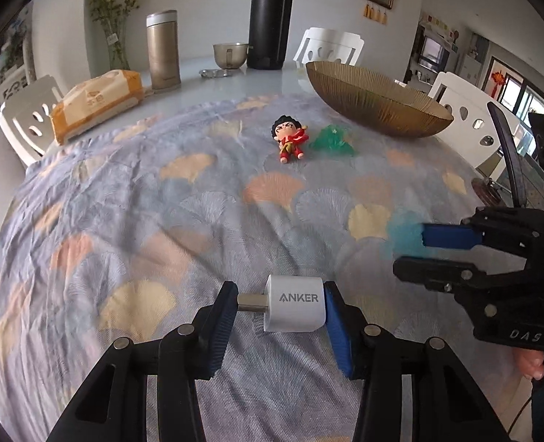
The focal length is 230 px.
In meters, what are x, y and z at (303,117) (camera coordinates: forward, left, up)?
(0.305, -0.045, 0.153)

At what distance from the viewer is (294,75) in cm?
51.1

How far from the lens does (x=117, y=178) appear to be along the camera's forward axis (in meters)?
0.192

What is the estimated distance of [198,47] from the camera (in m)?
0.730

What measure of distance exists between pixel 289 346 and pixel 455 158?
1.378ft

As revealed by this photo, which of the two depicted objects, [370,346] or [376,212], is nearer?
[370,346]

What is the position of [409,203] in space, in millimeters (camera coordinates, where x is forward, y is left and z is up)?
(198, -139, 19)

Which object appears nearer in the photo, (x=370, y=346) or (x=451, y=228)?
(x=370, y=346)

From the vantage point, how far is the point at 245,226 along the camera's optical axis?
164 millimetres

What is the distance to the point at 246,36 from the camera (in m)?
0.768

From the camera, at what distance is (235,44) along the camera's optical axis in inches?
20.11

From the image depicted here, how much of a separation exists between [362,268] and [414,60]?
4298 millimetres

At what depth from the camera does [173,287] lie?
12.7 centimetres

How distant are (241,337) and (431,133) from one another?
0.343 meters

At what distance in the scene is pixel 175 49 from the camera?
1.150 ft

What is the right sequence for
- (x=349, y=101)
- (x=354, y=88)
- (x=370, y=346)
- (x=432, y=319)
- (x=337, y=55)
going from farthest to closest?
(x=337, y=55) → (x=349, y=101) → (x=354, y=88) → (x=432, y=319) → (x=370, y=346)

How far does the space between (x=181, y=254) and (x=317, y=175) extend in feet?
0.467

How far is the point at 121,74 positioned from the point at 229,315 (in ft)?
1.553

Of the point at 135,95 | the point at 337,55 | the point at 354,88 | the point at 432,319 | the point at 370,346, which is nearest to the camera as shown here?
the point at 370,346

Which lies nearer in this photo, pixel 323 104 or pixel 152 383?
pixel 152 383

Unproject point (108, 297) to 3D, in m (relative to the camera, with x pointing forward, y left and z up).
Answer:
(0.114, 0.109, -0.050)

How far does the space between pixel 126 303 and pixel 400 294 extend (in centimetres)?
18.4

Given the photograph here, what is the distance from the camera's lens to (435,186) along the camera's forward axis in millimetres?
225
